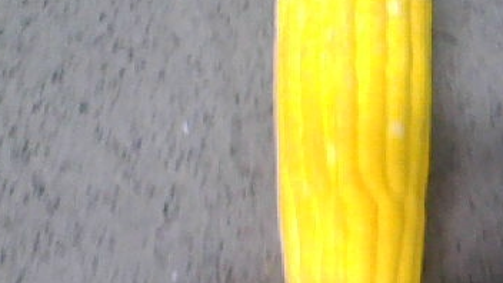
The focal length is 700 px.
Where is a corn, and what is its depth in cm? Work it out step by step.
Position in the image: (352, 50)
Opposite edges: (277, 169), (427, 169)
Apparent size = 427 - 277 = 150 px
Physical size ≈ 4.5 cm
Distance from the camera = focal length * physical size / apparent size = 700 * 4.5 / 150 = 21.0 cm
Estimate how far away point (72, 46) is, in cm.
24.1
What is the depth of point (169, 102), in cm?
24.1
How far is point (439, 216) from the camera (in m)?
0.24
